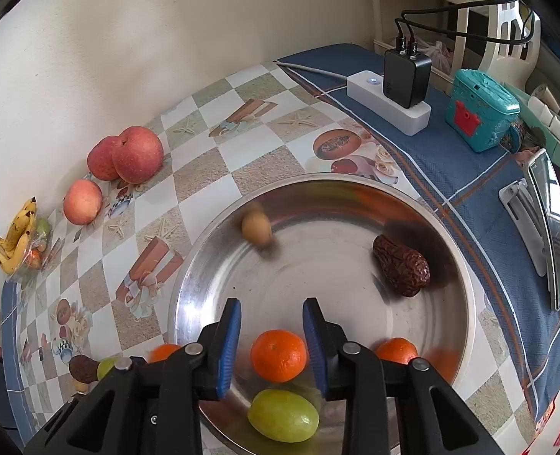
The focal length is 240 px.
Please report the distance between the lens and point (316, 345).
The depth is 8.1 centimeters.
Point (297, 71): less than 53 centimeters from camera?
Yes
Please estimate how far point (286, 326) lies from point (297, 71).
Around 38.0 centimeters.
